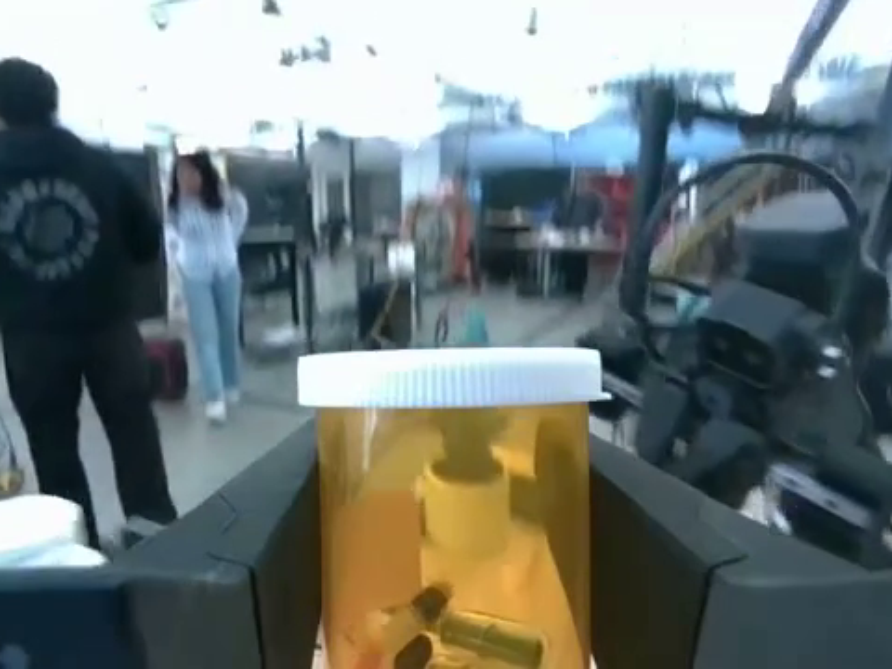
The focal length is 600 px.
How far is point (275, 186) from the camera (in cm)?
440.9
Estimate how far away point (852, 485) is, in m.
0.295
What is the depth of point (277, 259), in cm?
461.0
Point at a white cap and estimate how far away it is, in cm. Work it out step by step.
Position in the image: (411, 378)
Opposite edges: (297, 381), (600, 374)
Span in pixels = sqrt((600 - 297)**2 + (381 - 374)**2) = 303 px
Physical span ~ 4.5 cm
Depth = focal length * physical span / span in pixels = 600 * 4.5 / 303 = 8.9 cm
